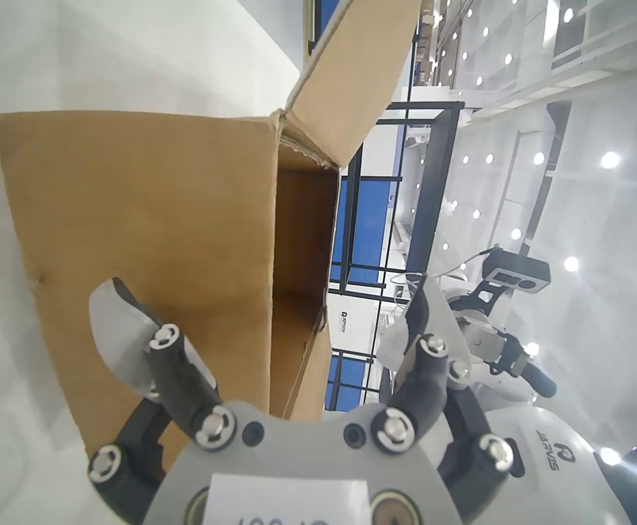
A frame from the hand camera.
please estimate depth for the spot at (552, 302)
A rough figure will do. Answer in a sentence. As far as I can tell, the spot at (552, 302) is 3.7 meters from the camera.
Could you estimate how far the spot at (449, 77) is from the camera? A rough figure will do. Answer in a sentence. The distance between the lens and the spot at (449, 77) is 4.9 meters.
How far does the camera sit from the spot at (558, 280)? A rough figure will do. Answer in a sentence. In camera coordinates, the spot at (558, 280) has a depth of 3.6 meters.
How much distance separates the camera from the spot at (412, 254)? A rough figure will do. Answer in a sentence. The spot at (412, 254) lies at roughly 1.2 meters from the camera.
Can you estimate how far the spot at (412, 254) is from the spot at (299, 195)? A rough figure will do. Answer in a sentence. The estimated distance from the spot at (412, 254) to the spot at (299, 195) is 1.0 meters.
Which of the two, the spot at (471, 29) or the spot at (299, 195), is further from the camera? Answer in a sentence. Between the spot at (471, 29) and the spot at (299, 195), the greater distance from the camera belongs to the spot at (471, 29).
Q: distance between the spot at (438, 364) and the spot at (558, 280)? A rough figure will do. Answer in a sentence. Measured point to point, the spot at (438, 364) and the spot at (558, 280) are 5.4 meters apart.
